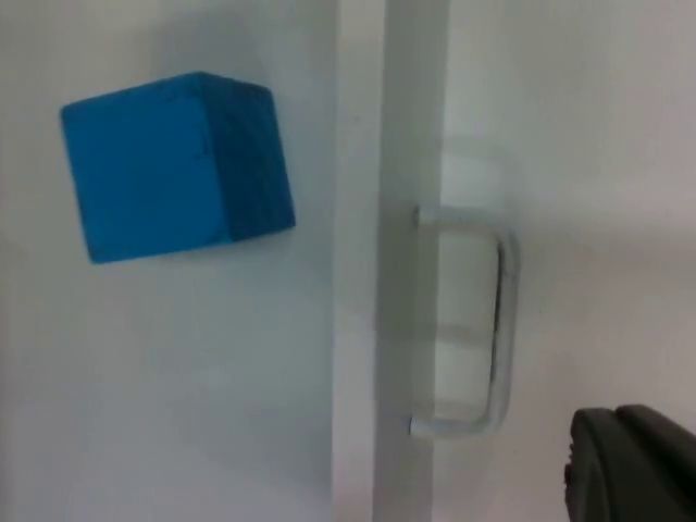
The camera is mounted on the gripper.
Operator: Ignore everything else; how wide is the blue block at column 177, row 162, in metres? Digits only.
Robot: 0.070
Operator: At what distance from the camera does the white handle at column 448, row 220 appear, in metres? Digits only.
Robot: 0.224
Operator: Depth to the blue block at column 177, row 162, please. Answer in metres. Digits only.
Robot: 0.202
